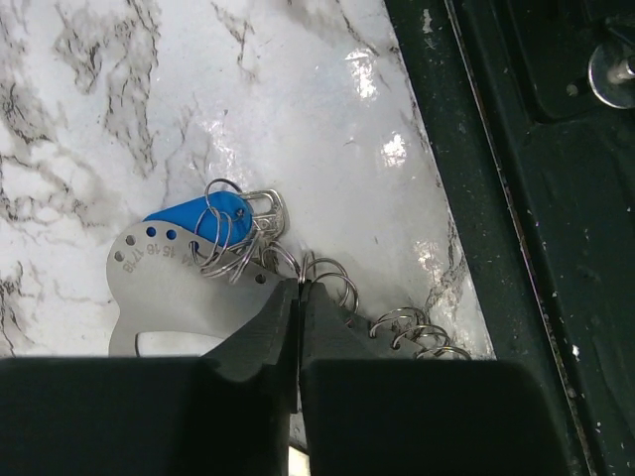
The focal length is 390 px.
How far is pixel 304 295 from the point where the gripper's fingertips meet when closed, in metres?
0.001

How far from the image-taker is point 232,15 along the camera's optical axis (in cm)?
15.6

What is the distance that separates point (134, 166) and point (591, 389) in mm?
218

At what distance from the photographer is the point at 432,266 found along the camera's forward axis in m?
0.163

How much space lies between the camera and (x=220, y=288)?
15.9cm

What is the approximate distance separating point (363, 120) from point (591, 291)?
12.1 cm

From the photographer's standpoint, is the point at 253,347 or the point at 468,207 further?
the point at 468,207

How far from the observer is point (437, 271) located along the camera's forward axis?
163mm

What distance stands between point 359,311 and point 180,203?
8.7cm

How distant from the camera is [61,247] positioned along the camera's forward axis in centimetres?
16.2

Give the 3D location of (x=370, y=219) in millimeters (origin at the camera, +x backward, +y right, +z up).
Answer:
(-161, 21, 10)

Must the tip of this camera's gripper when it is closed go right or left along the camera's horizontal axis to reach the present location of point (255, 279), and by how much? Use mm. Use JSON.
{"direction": "left", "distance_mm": 20}

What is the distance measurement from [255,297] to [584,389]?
14.9 centimetres

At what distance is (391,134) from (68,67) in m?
0.135

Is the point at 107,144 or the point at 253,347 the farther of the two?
the point at 107,144

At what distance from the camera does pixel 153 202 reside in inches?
6.33

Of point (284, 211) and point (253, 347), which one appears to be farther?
point (284, 211)

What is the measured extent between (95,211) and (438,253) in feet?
0.472

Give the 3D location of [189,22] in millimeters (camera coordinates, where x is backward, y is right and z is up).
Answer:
(-156, -53, 89)

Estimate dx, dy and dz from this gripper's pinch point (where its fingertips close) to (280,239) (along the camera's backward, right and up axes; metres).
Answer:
(-0.013, -0.010, 0.020)

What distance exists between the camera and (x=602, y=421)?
16.9 centimetres

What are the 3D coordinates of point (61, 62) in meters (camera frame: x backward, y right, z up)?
(-0.157, -0.106, 0.073)

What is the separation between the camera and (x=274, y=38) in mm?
156

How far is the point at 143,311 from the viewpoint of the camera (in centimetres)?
16.1

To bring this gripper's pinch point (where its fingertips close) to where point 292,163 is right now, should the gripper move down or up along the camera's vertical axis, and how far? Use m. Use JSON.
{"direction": "up", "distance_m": 0.052}
